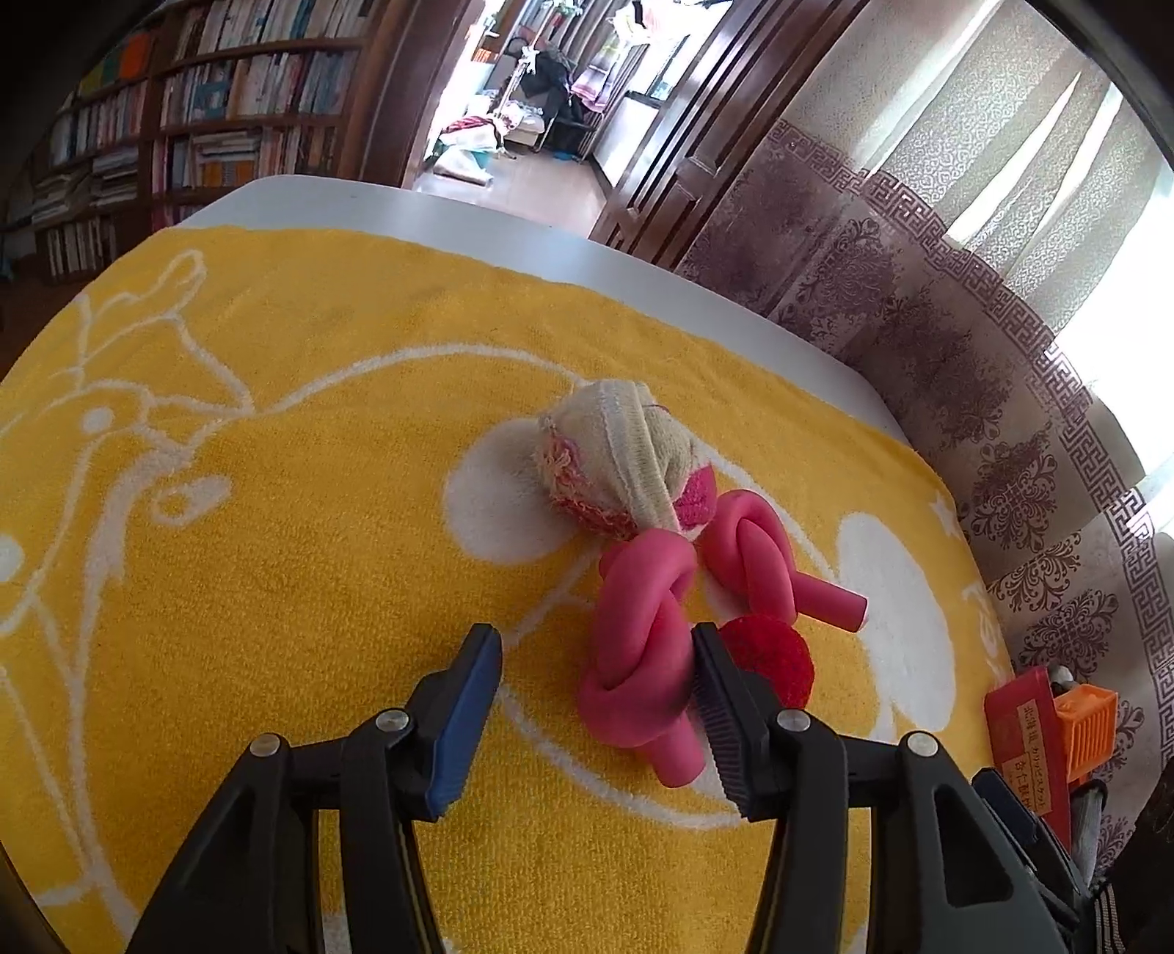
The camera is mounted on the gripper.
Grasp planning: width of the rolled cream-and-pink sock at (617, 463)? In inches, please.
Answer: That'd be about 2.5 inches.
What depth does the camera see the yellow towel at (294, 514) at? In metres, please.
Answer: 0.121 metres or so.
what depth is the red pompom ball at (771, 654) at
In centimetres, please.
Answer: Its depth is about 12.8 centimetres.
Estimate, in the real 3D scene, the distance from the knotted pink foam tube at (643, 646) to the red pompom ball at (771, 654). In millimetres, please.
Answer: Around 48 millimetres, point to point.
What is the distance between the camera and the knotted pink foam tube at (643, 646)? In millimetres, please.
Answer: 108 millimetres.
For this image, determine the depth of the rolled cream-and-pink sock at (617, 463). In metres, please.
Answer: The rolled cream-and-pink sock at (617, 463) sits about 0.135 metres away.
